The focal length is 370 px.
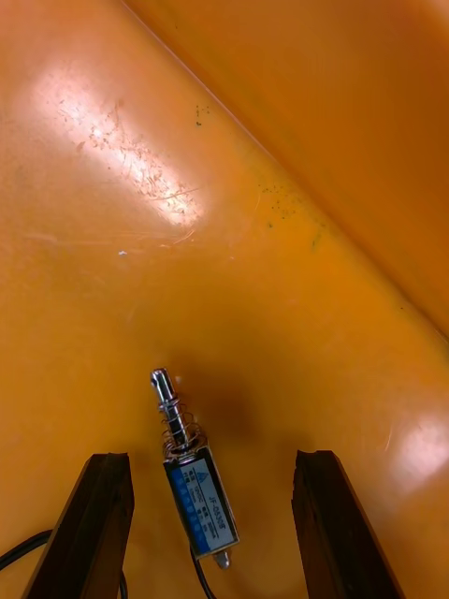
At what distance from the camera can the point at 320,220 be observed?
0.119 m

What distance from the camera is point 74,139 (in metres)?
0.110

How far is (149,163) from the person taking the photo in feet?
0.370

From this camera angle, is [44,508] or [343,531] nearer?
[343,531]

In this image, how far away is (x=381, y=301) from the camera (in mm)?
122

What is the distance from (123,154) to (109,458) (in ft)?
0.285

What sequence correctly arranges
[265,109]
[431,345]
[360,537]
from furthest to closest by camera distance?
[431,345] → [265,109] → [360,537]

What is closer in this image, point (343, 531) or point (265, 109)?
point (343, 531)

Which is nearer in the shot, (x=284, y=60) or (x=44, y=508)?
(x=284, y=60)

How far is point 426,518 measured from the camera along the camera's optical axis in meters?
0.127

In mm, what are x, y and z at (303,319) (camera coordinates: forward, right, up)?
(120, 29, -9)

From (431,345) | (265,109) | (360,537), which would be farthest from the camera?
(431,345)

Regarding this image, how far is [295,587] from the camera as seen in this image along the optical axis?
0.123 m

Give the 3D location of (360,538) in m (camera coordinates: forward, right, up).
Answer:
(0.072, 0.029, -0.049)

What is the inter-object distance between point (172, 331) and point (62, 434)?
0.047 m

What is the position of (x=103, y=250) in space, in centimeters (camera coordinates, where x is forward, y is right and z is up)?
(11.2, -3.4, 1.2)

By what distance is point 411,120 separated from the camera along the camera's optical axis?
70mm

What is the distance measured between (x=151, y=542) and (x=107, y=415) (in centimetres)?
4.4

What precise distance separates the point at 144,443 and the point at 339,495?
6.0 centimetres

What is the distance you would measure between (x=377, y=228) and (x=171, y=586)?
130mm

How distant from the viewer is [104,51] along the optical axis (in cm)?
11.0

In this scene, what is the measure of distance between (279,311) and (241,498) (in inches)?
2.47

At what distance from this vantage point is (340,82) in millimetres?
75
